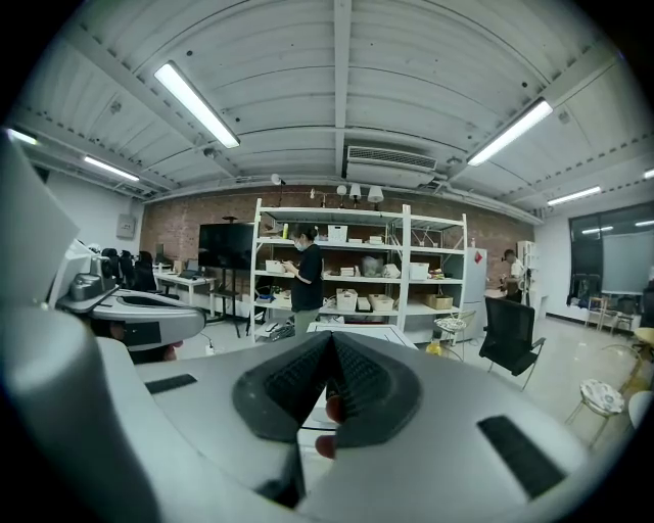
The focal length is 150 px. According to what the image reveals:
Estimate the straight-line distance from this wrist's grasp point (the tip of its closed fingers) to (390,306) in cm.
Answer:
200.5

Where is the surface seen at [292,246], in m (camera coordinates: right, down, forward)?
(-0.633, -0.197, 2.553)

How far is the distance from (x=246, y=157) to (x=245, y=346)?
10.014 ft

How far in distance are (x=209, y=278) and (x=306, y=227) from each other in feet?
8.395

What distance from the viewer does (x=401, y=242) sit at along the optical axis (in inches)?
98.78

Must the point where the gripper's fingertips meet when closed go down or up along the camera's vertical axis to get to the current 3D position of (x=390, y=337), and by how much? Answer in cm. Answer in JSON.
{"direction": "down", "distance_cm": 42.0}

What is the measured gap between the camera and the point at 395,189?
239.9 cm

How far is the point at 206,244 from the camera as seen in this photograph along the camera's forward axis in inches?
90.70

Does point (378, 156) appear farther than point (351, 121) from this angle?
Yes

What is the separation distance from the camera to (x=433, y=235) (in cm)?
244.4

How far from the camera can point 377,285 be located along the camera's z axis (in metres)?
2.471

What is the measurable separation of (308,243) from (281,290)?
3.725 feet

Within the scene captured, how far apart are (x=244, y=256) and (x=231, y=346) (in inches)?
53.60

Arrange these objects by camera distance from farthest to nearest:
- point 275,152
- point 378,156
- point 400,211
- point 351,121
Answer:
point 400,211, point 275,152, point 378,156, point 351,121

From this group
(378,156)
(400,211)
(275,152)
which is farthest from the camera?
(400,211)

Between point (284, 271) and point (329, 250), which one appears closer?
point (284, 271)

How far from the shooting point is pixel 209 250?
2307 millimetres

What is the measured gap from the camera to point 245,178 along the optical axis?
258.9 centimetres

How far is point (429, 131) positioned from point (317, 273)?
2.202 m

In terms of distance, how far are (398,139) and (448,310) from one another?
245.4 centimetres

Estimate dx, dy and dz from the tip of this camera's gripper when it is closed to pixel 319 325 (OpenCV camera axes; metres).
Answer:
(-0.067, 0.396, 0.879)

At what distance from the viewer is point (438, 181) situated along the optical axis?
81.61 inches

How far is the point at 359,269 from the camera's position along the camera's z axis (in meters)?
2.088

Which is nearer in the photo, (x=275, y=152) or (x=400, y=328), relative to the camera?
(x=400, y=328)

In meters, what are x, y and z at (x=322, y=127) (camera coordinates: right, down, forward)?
(-0.099, -1.623, 1.573)

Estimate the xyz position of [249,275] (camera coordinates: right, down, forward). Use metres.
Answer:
(-1.499, 0.315, 2.681)

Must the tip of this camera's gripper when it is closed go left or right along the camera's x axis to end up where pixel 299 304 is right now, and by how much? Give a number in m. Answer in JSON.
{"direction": "left", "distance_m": 0.260}
